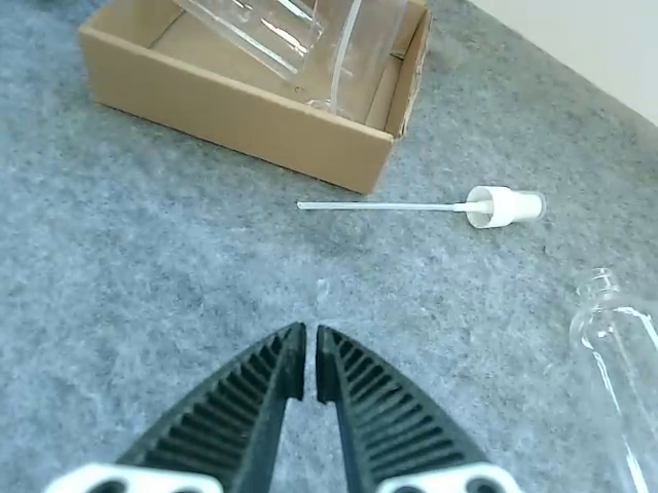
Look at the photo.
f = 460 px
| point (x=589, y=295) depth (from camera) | 24.9cm |
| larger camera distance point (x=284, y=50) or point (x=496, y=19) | point (x=496, y=19) |
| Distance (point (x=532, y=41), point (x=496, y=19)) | 3.8cm |
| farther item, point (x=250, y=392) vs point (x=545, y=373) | point (x=545, y=373) |
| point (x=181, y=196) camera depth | 21.8cm |
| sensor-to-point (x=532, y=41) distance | 40.5cm |
